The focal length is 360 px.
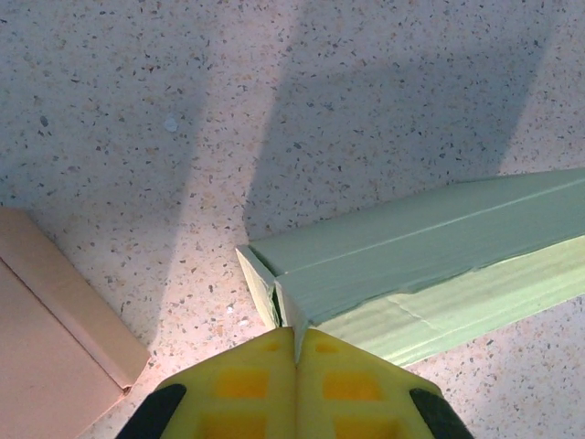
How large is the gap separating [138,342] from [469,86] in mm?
259

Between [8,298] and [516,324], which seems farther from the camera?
[516,324]

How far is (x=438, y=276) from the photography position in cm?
10.3

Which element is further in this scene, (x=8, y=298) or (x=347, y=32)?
(x=347, y=32)

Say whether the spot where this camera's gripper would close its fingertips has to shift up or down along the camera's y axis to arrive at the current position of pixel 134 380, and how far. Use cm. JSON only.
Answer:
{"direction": "down", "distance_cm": 3.7}

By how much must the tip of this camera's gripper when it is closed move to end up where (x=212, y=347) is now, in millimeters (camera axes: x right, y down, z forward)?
(-47, 39, 109)

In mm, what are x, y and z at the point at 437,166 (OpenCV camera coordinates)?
(95, -34, 232)

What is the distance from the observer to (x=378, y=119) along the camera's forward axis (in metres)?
0.224

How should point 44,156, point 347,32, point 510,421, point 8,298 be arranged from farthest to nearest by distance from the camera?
point 510,421 > point 347,32 > point 44,156 > point 8,298

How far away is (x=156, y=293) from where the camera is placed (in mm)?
196

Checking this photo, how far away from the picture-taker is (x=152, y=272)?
19.6cm

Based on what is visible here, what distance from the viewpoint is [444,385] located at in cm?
23.2

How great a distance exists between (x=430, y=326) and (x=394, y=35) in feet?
0.629

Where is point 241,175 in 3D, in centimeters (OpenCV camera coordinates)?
(-2.9, -2.5, 20.6)

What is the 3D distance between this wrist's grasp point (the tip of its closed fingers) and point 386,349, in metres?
0.031

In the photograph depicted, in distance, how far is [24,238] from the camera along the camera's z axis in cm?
16.0

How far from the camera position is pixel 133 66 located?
194mm

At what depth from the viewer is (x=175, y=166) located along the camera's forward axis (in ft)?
0.652

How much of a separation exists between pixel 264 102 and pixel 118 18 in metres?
0.091

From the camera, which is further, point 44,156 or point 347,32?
point 347,32

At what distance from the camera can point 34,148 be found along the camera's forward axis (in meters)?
0.184

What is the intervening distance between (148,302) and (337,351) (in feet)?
0.491

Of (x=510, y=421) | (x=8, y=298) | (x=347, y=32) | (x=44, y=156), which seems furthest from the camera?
(x=510, y=421)

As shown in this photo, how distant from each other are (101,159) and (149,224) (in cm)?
4.3

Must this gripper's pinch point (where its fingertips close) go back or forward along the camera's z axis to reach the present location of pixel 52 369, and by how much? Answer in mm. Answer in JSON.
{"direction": "forward", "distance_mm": 54}

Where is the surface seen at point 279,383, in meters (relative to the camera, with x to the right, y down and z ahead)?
(-0.002, 0.030, 0.064)

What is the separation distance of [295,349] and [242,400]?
19mm
